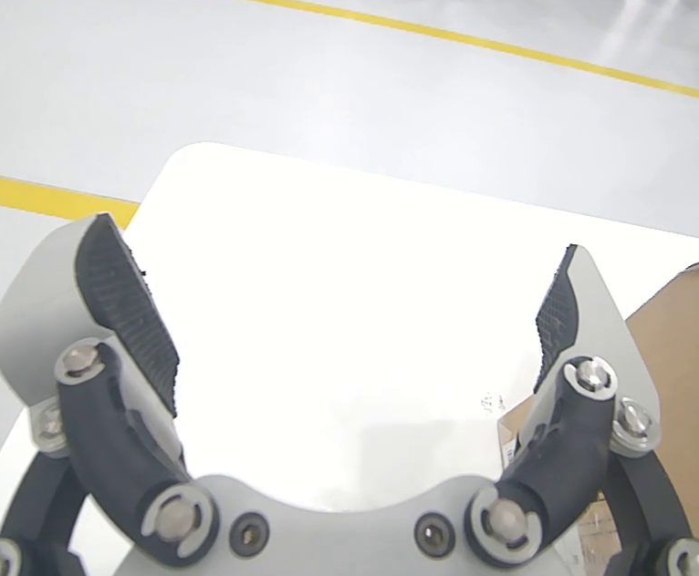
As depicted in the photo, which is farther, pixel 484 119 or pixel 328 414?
pixel 484 119

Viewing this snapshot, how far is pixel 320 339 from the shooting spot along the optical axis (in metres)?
0.44

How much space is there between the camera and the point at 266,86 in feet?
5.19

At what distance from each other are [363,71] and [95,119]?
1030 millimetres

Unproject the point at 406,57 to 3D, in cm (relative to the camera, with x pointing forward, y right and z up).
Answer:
(180.9, 25.4, 101.4)

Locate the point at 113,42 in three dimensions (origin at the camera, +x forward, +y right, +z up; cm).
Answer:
(160.3, -95.3, 98.0)

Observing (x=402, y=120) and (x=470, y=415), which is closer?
(x=470, y=415)

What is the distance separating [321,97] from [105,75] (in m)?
0.81

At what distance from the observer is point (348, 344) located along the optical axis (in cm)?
44.3

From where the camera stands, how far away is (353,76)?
1.69 metres

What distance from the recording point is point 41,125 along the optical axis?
52.57 inches

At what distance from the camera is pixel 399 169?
1.44m

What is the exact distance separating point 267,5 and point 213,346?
6.703ft

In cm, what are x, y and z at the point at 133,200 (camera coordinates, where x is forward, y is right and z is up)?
(123.7, -63.0, 25.1)

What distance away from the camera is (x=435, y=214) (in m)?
0.55

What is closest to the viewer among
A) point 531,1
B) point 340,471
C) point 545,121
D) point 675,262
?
point 340,471

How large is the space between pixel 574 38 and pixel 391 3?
1.00 m

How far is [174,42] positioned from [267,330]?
1721mm

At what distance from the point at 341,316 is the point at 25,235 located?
1.12m

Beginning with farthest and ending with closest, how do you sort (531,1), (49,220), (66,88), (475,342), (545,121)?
(531,1)
(545,121)
(66,88)
(49,220)
(475,342)

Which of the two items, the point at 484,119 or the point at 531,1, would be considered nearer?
the point at 484,119

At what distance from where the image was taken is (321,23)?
1869 mm

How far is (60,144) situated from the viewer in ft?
4.28
